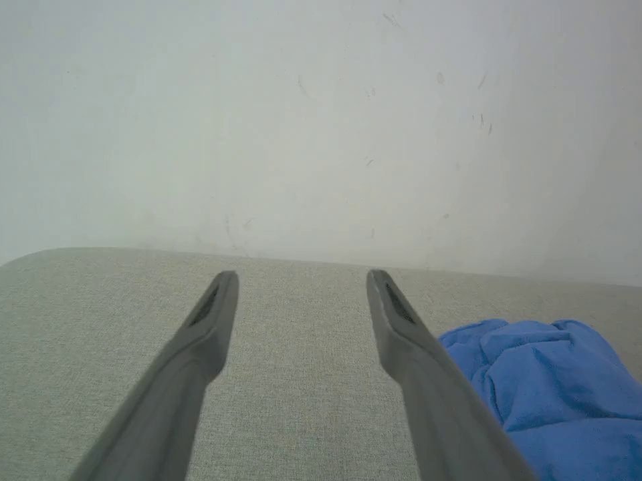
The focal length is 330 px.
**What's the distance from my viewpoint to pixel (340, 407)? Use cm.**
about 26.1 cm

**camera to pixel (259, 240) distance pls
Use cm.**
about 61.2 cm

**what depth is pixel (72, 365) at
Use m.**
about 0.275 m

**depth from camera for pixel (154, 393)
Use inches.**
about 2.5 in

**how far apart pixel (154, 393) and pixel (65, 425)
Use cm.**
about 24.6 cm

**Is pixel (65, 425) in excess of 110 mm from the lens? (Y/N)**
Y

